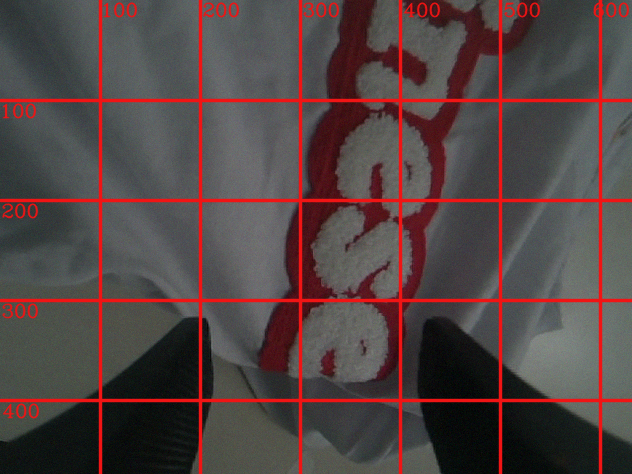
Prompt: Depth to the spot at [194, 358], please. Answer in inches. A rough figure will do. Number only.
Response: 4

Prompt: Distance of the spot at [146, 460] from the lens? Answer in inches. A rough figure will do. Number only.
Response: 3

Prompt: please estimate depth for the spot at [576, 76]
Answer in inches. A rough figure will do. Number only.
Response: 8

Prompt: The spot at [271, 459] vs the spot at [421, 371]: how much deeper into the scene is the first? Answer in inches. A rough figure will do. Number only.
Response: 6

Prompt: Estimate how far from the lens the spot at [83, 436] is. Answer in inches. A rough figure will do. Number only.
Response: 3

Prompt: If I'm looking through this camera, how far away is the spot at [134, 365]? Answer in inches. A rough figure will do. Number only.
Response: 4

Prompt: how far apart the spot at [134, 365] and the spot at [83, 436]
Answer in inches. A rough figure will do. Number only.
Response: 1

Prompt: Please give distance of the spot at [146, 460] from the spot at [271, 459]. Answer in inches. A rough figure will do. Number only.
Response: 8

